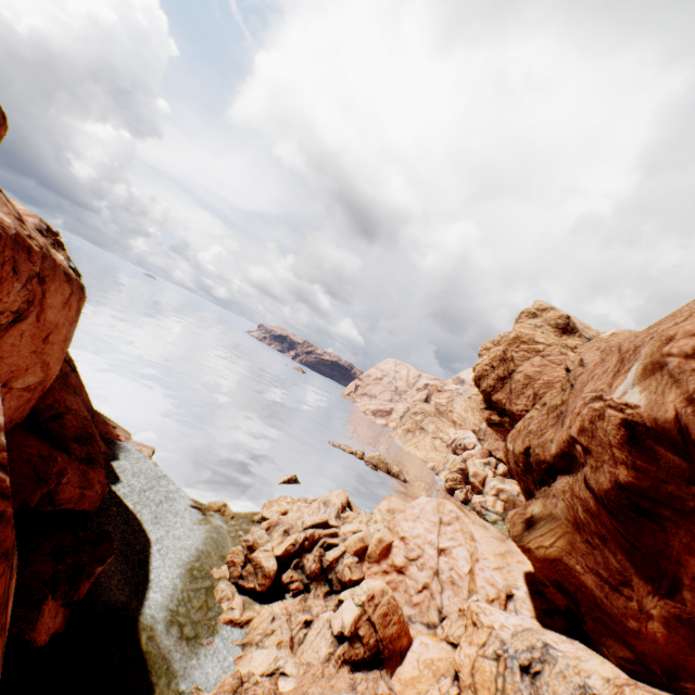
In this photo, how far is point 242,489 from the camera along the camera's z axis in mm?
35875

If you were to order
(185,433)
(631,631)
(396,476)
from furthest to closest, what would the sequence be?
(396,476), (185,433), (631,631)

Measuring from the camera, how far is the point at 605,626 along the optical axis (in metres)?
13.5

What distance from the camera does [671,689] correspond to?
1182cm

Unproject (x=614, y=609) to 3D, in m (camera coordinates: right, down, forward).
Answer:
(9.94, 9.78, 12.95)

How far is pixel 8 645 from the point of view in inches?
432

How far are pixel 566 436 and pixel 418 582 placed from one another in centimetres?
1473

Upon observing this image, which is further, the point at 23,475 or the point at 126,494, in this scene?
the point at 126,494

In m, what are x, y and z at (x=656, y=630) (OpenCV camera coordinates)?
(10.59, 9.69, 11.91)

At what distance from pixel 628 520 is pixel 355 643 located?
14.3 m

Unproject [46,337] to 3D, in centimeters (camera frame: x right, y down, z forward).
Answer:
(-1618, -55, 1866)

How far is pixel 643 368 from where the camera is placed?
1184 cm

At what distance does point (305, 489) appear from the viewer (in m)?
43.3

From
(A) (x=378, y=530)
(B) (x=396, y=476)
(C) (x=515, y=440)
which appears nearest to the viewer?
(C) (x=515, y=440)

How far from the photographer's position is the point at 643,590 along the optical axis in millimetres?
12219

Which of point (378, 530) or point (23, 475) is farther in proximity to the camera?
point (378, 530)

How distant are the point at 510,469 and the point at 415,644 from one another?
37.1ft

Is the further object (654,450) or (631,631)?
(631,631)

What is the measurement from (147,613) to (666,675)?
20937 millimetres

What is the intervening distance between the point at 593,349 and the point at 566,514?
455 inches

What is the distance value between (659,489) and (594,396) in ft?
11.9

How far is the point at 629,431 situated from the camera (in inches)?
471

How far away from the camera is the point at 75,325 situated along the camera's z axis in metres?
22.0
